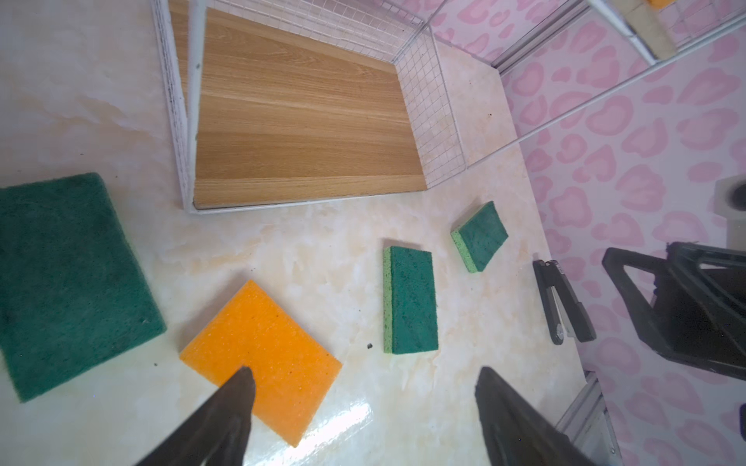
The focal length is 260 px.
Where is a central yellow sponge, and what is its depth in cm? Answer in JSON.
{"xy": [252, 335], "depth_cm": 21.7}
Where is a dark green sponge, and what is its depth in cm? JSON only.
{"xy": [480, 237], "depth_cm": 41.9}
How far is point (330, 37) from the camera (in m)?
0.349
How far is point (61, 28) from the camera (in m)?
0.202
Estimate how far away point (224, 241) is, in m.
0.235
